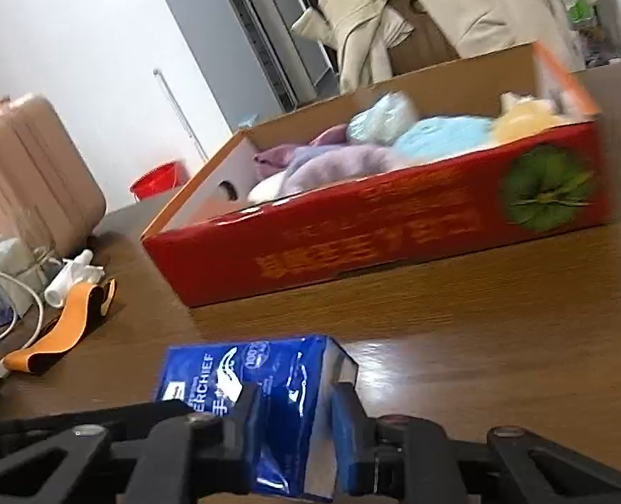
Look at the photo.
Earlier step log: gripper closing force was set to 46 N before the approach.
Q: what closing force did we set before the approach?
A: It was set to 46 N.
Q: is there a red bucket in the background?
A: Yes, there is.
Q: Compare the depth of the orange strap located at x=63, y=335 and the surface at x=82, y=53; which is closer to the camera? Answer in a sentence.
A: Checking the orange strap located at x=63, y=335 against the surface at x=82, y=53, the one with less depth is the orange strap located at x=63, y=335.
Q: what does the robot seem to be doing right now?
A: It looks like it's picking up the blue handkerchief tissue pack.
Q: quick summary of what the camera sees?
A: A black gripper is at a blue tissue pack on a brown table, with an open red cardboard box of soft colorful items behind it and an orange strap off to the left.
